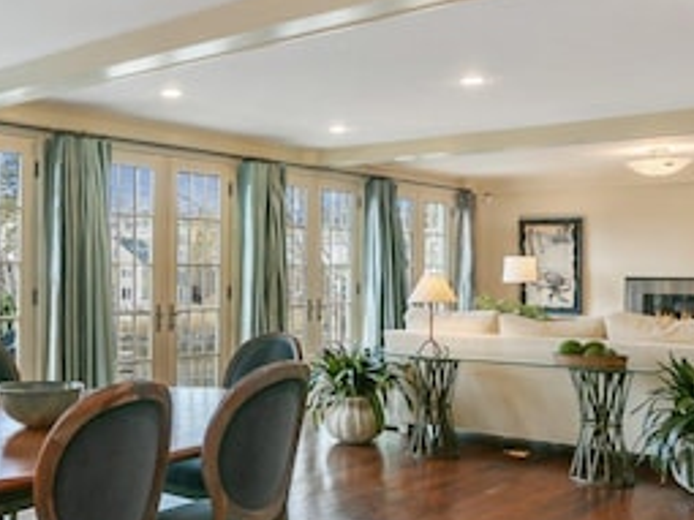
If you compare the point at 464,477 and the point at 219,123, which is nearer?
the point at 464,477

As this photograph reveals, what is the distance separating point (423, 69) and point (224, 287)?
2823 millimetres

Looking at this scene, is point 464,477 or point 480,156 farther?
point 480,156

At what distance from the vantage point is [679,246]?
1025 cm

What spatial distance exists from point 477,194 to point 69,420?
9.33 metres

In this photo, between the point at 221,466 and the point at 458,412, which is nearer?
the point at 221,466

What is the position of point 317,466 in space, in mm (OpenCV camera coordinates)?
(-212, 1302, 5543)

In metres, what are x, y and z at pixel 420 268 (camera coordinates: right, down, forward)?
(0.73, 0.09, 9.85)

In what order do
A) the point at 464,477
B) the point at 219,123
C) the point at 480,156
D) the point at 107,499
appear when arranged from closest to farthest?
the point at 107,499, the point at 464,477, the point at 219,123, the point at 480,156

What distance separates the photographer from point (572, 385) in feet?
19.9

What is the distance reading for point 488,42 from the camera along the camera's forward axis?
14.9 feet

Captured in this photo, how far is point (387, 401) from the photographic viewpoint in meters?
6.66

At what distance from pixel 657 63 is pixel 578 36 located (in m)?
0.79

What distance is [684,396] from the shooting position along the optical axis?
5.22m

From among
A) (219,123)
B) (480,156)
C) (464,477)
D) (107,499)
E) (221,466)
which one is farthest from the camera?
(480,156)

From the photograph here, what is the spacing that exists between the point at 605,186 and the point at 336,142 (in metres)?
4.09

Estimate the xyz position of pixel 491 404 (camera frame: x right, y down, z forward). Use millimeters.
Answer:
(945, 1003, 6384)

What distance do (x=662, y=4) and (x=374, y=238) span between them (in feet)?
16.6

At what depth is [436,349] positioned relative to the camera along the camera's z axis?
634 centimetres

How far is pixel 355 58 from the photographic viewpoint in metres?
4.77

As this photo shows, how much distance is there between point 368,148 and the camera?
7.84 m

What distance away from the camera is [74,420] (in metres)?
2.02

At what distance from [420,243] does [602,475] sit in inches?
178
